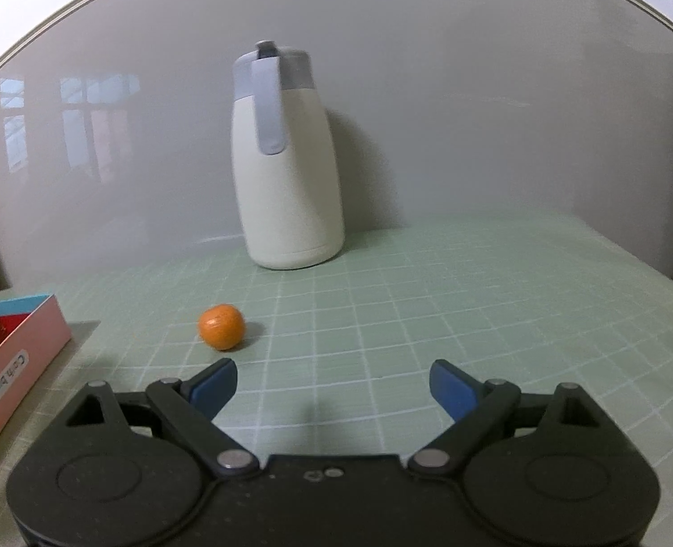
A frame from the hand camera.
camera to the spot at (65, 220) distance pls
No need to be exact.
=> About 19in.
camera to the spot at (438, 13) distance pls
No need to be exact.
=> About 15in.
camera to the spot at (291, 42) distance pls
No need to be exact.
=> About 15in.
camera to the spot at (455, 167) distance pls
No need to be exact.
=> About 18in.
camera to the spot at (169, 33) distance pls
No need to be exact.
=> About 14in.
camera to the spot at (477, 338) distance pls
No need to be exact.
=> About 9in.
Measure how far the spot at (438, 13) and the spot at (455, 167) are from each other. No need to be exact.
=> That's roughly 10in.
the depth at the spot at (249, 66)? No need to be exact.
=> Around 12in.
